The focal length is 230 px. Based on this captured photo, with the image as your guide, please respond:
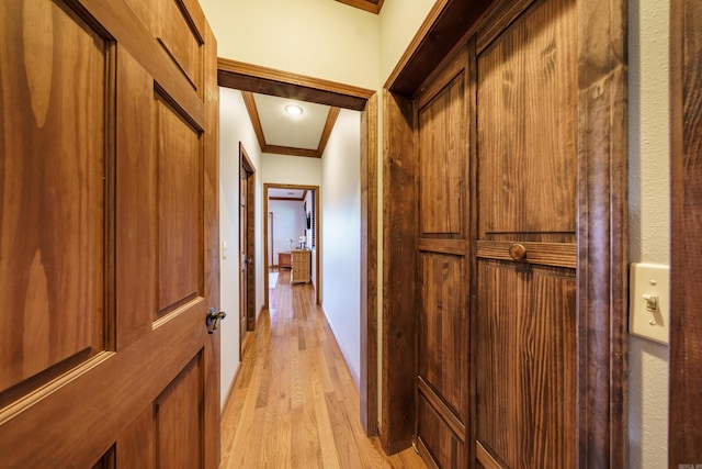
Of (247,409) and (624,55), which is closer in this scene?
(624,55)

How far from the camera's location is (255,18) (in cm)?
118

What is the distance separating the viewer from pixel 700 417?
31 centimetres

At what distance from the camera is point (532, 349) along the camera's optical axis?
26.9 inches

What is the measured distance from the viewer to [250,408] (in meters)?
1.64

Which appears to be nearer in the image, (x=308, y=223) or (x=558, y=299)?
(x=558, y=299)

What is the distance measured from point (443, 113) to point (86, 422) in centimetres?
142

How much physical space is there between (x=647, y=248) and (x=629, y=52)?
0.34 metres

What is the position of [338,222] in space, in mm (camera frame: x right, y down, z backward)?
(-146, -140, -2674)

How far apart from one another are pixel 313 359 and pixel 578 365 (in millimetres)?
2211

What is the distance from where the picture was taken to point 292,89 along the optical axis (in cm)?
125

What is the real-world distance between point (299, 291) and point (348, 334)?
2879 millimetres

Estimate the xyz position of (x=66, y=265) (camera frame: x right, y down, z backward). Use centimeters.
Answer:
(-50, 5, -41)

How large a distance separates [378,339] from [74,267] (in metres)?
1.27

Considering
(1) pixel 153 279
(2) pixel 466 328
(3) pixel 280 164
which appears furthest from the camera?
(3) pixel 280 164

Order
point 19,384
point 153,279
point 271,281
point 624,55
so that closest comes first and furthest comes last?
point 19,384 < point 624,55 < point 153,279 < point 271,281

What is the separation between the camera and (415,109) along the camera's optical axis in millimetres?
1266

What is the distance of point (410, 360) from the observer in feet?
4.17

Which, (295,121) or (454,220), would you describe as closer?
(454,220)

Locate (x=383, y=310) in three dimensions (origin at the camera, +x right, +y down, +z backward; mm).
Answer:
(181, 423, -1288)

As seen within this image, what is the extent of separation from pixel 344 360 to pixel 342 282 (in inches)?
29.1

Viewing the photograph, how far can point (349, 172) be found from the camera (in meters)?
2.17

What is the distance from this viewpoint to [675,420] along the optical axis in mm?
331
